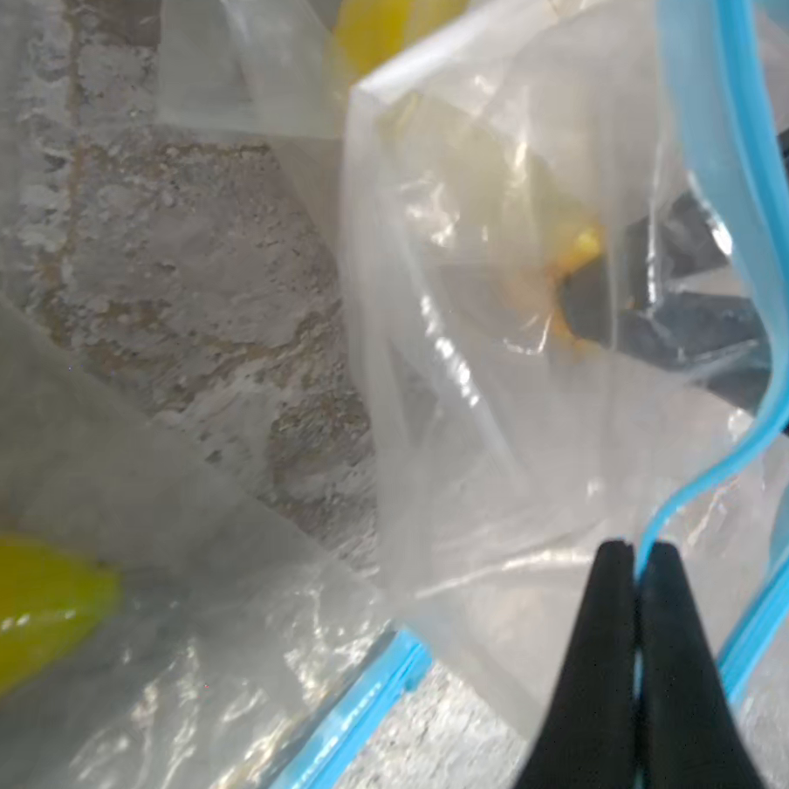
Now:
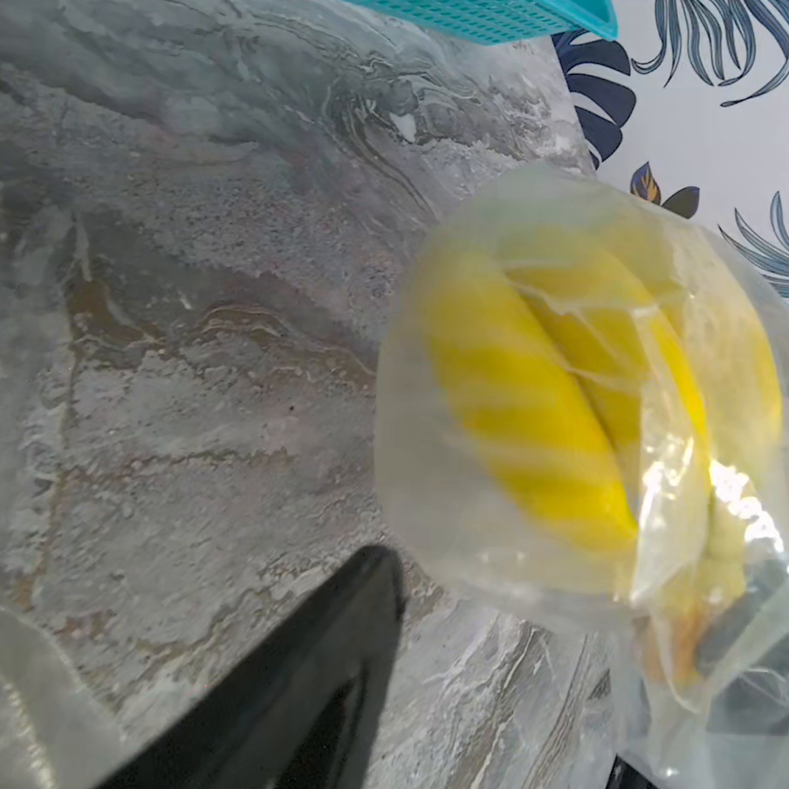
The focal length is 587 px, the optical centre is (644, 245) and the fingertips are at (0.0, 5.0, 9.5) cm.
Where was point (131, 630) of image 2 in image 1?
[193, 324]
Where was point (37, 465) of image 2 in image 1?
[43, 140]
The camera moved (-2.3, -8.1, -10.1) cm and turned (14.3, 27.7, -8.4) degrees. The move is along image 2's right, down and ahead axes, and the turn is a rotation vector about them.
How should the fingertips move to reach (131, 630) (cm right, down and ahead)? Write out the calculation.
In image 1: (193, 324)
Lens distortion: small
Without the rotation = (193, 324) rotated by (-14.3, -27.7, 8.4) degrees = (-771, 464)
Parallax in x = -771 - 131 = -902 px
Pixels from centre = -771 - 644 = -1415 px
Depth = (focal length * move right - pixels from centre * move ahead) / parallax = (587 * (-2.3) - (-1415) * (-10.1)) / (-902) = (-1350.1 - 14291.5) / (-902) = -15641.6 / (-902) = 17.3 cm
Right of the camera: about -15.1 cm
Down from the camera: about 10.7 cm
From the fingertips = (right, down, depth) - fingertips = (-15.1, 10.7, 17.3) - (0.0, 5.0, 9.5) = (-15.1, 5.7, 7.8) cm
Is that point where the fingertips would close? no
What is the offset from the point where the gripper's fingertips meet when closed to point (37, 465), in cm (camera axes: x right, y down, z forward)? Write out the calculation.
In image 1: (43, 140)
Lens distortion: small
Without the rotation = (43, 140) rotated by (-14.3, -27.7, 8.4) degrees = (-1115, 22)
Parallax in x = -1115 - 37 = -1152 px
Pixels from centre = -1115 - 644 = -1759 px
Depth = (focal length * move right - pixels from centre * move ahead) / parallax = (587 * (-2.3) - (-1759) * (-10.1)) / (-1152) = (-1350.1 - 17765.9) / (-1152) = -19116 / (-1152) = 16.6 cm
Right of the camera: about -17.2 cm
Down from the camera: about 5.9 cm
From the fingertips = (right, down, depth) - fingertips = (-17.2, 5.9, 16.6) - (0.0, 5.0, 9.5) = (-17.2, 0.9, 7.1) cm
Is that point where the fingertips would close? no
